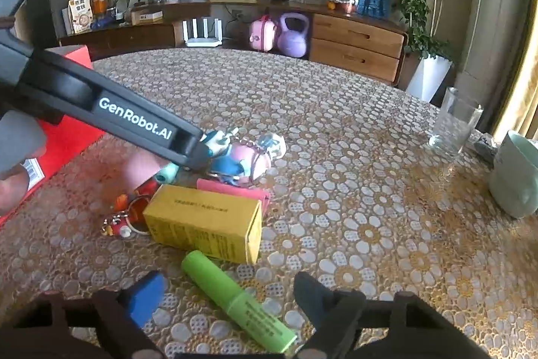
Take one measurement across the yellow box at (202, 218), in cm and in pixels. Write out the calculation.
Actual span ≈ 3.7 cm
Edge pixels: (197, 250), (208, 191)
Span in pixels = √((208 - 197)² + (250 - 191)²) = 60 px
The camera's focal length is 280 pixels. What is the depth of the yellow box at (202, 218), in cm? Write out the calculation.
Distance = focal length · actual span / span in pixels = 280 · 3.7 / 60 = 17.3 cm
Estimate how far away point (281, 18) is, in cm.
126.7
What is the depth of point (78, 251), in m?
0.185
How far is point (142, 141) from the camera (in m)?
0.116
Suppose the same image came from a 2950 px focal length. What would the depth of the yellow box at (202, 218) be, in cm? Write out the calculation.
Distance = focal length · actual span / span in pixels = 2950 · 3.7 / 60 = 181.9 cm
